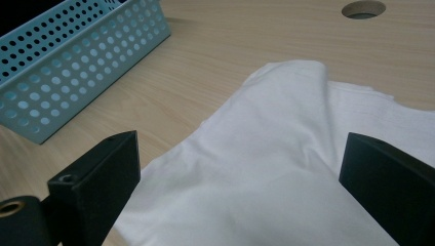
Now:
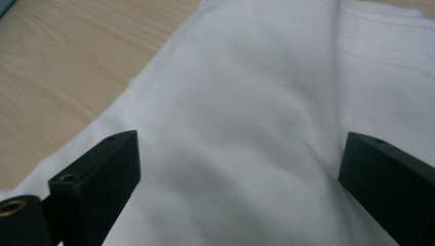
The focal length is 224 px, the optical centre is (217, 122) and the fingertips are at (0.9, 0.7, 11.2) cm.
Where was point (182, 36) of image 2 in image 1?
[238, 97]
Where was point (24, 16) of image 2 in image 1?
[123, 88]
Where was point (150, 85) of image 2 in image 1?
[217, 122]
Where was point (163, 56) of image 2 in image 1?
[226, 107]
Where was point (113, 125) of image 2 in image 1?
[193, 145]
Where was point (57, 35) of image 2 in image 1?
[145, 99]
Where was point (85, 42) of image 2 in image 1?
[165, 103]
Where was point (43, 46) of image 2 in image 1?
[135, 105]
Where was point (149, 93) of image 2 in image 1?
[217, 127]
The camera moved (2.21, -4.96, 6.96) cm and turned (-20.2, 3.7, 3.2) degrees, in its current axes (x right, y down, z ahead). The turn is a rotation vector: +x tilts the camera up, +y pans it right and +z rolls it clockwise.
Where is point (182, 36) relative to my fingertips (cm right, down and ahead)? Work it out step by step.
In image 1: (238, 97)
Lens distortion: small
Without the rotation = (238, 97) rotated by (20.2, -3.7, -3.2) degrees = (221, 9)
Disparity in x = 221 − 182 = 39 px
Pixels from centre = 221 − 217 = 4 px
Depth = (focal length × move right − pixels from centre × move ahead) / disparity = (224 × 2.21 − 4 × 6.96) / 39 = (495.04 − 27.84) / 39 = 467.2 / 39 = 12.0 cm
Right of the camera = (x − centre x) × depth / focal length = (182 − 217) × 12.0 / 224 = -1.9 cm
Down from the camera = (y − centre y) × depth / focal length = (36 − 122) × 12.0 / 224 = -4.6 cm
Offset = (right, down, depth) − fingertips = (-1.9, -4.6, 12.0) − (0.9, 0.7, 11.2) = (-2.8, -5.3, 0.8) cm
If I closed now, would that point be between the fingertips? no
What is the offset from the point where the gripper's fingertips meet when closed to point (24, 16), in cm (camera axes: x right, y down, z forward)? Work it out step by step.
In image 1: (123, 88)
Lens distortion: small
Without the rotation = (123, 88) rotated by (20.2, -3.7, -3.2) degrees = (88, 3)
Disparity in x = 88 − 24 = 64 px
Pixels from centre = 88 − 217 = -129 px
Depth = (focal length × move right − pixels from centre × move ahead) / disparity = (224 × 2.21 − (-129) × 6.96) / 64 = (495.04 − (-897.84)) / 64 = 1392.88 / 64 = 21.8 cm
Right of the camera ≈ -19.0 cm
Down from the camera ≈ -10.4 cm
Offset = (right, down, depth) − fingertips = (-19.0, -10.4, 21.8) − (0.9, 0.7, 11.2) = (-19.9, -11.1, 10.6) cm
If I closed now, would that point be between the fingertips? no
